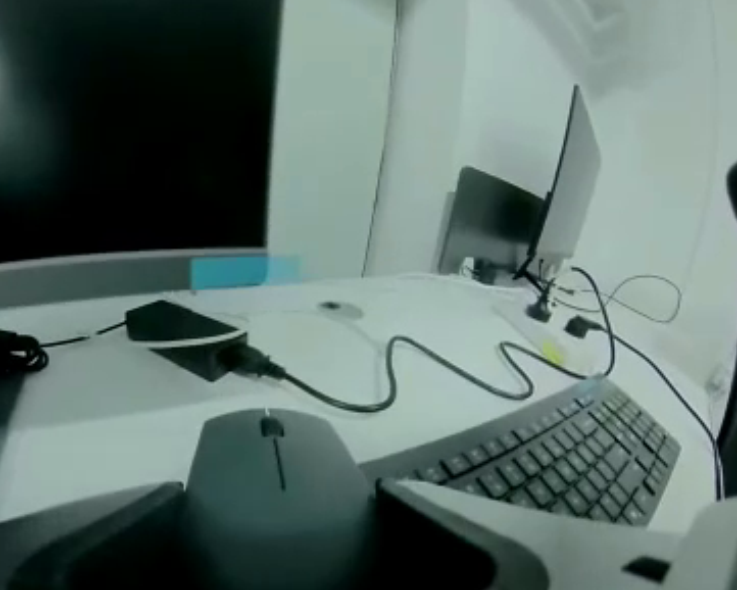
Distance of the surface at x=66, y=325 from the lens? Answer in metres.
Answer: 0.223 m
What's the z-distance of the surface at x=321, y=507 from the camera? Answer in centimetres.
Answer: 8.7 cm
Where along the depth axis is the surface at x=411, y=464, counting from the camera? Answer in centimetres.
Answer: 16.2 cm
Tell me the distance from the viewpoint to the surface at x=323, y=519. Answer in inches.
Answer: 3.3 in
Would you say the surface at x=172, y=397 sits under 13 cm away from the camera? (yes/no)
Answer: No
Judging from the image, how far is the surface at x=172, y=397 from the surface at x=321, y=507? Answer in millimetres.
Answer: 166 mm
